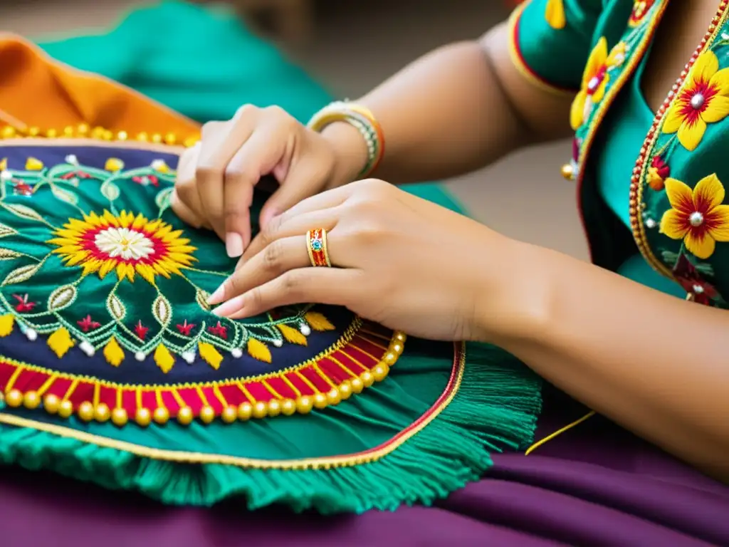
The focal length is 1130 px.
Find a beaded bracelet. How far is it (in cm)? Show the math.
Pixel: (359, 124)
Edge pixels: (326, 105), (384, 153)
Size in pixels = sqrt((384 - 326)^2 + (153 - 105)^2) = 75 px
Physical size ≈ 5.2 cm
Distance = focal length * physical size / size in pixels = 1130 * 5.2 / 75 = 78.3 cm
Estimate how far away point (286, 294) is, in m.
0.628
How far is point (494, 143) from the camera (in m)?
0.861
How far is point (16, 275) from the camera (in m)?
0.612
